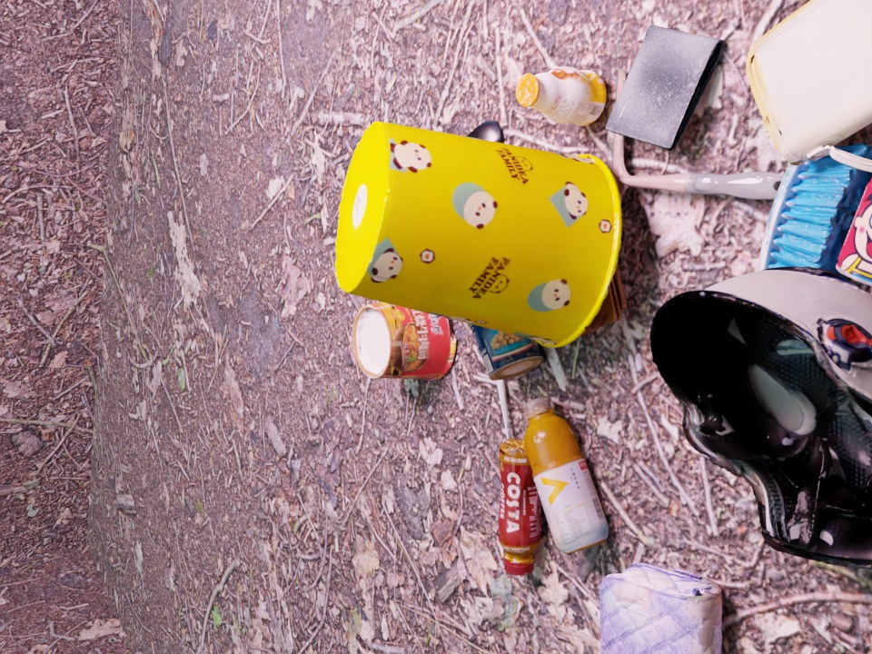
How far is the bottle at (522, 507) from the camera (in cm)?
109.5
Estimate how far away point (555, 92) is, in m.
0.911
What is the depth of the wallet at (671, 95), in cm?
87.3
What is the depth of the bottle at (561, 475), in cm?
102.3
